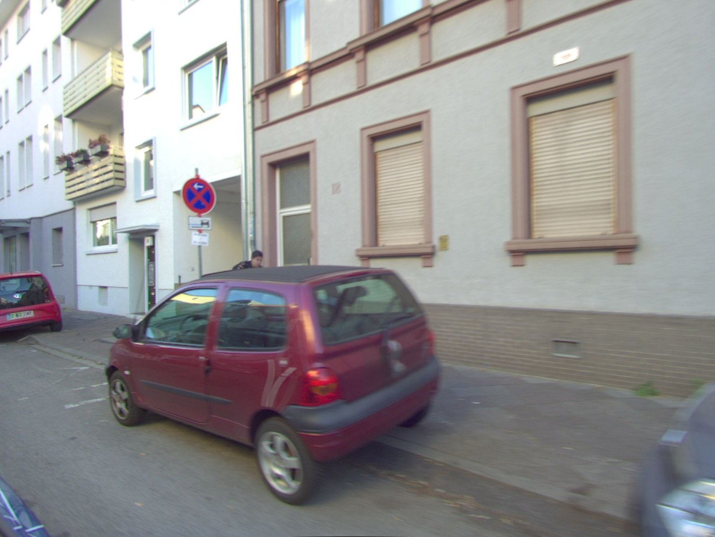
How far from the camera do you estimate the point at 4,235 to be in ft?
66.7

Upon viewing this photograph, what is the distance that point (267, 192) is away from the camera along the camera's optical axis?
28.7ft

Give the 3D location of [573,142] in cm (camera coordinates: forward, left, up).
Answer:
(531, -256, 144)

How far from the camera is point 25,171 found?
1918 centimetres

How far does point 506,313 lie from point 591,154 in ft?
6.73

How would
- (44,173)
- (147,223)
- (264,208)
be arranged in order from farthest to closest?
(44,173), (147,223), (264,208)

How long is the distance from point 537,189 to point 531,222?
40 cm

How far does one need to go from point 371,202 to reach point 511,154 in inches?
90.8

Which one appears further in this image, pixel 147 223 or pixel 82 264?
pixel 82 264

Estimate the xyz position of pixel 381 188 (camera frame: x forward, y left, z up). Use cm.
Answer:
(709, -40, 124)

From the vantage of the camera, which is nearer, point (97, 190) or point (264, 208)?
point (264, 208)

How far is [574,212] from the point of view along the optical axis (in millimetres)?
5303

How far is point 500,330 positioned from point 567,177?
194 centimetres

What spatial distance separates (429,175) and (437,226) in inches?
28.5

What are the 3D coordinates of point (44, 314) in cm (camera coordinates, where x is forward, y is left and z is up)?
(1018, 720, -103)

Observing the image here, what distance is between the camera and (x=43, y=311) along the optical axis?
10188mm

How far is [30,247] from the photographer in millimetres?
17694

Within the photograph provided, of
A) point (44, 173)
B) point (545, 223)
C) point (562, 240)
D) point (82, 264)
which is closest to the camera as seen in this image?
point (562, 240)

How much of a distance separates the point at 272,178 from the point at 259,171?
31 centimetres

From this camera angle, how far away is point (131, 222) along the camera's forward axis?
12.6 meters

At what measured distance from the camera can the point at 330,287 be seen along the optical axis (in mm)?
2936

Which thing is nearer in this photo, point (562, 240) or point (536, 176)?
point (562, 240)

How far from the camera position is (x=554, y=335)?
515 centimetres
